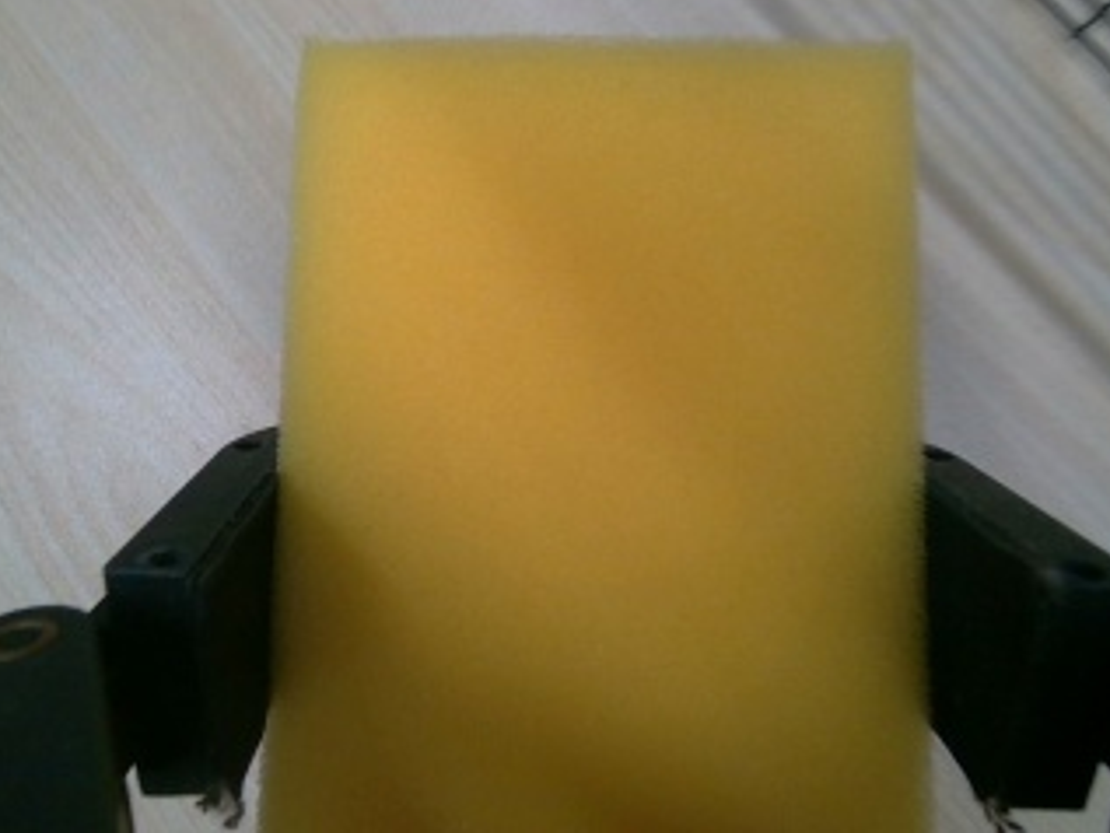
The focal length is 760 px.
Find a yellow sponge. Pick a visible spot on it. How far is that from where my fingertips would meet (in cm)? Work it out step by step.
Where the fingertips would meet: at (563, 457), depth ~ 11.2 cm
Yellow sponge: at (604, 428), depth ~ 7.7 cm
Forward = object depth - fingertip depth = 7.7 - 11.2 = -3.5 cm
Right of the fingertips ~ 0.1 cm
Down from the fingertips ~ -0.5 cm
Total distance = sqrt(forward**2 + right**2 + down**2) = sqrt((-3.5)**2 + 0.1**2 + (-0.5)**2) = 3.5 cm
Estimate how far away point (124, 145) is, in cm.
14.7
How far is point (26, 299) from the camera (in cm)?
14.5
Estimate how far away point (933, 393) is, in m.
0.13
